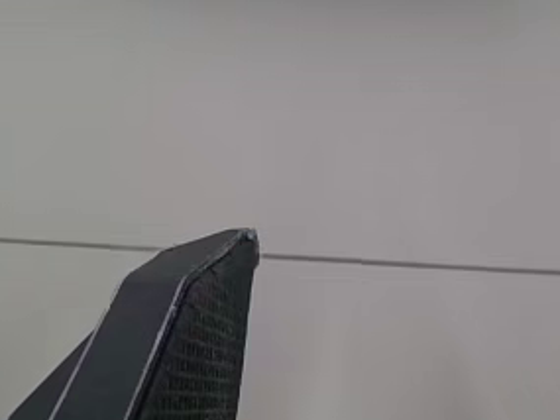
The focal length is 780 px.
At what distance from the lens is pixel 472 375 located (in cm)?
18.9

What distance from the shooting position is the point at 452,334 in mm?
201

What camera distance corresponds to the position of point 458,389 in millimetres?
186

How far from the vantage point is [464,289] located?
21.6cm

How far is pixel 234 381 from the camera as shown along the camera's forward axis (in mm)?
88

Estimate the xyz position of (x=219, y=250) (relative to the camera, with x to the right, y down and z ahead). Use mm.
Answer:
(-7, 5, 89)

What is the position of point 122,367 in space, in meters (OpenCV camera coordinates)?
(-0.013, 0.013, 0.067)

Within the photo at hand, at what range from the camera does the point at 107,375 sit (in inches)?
2.63

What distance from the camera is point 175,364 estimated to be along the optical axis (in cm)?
7.0

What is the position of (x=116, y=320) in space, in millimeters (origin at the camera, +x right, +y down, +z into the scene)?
(-15, 10, 73)

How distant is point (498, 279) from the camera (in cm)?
22.0

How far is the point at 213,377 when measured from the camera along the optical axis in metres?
0.08
